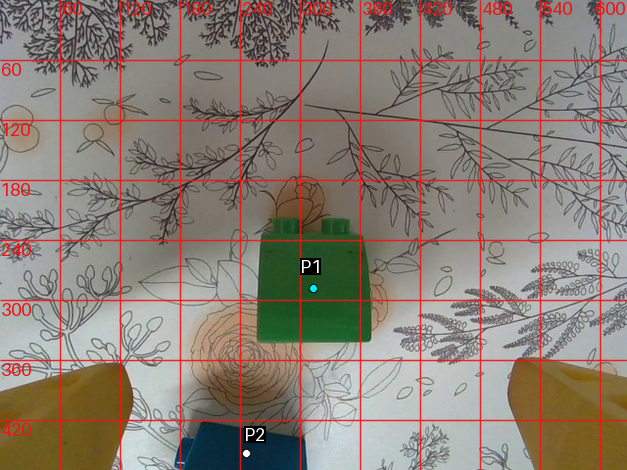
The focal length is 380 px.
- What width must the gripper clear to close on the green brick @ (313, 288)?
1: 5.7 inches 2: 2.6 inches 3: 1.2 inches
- 3
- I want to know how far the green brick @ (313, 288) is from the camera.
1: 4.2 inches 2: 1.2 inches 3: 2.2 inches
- 1
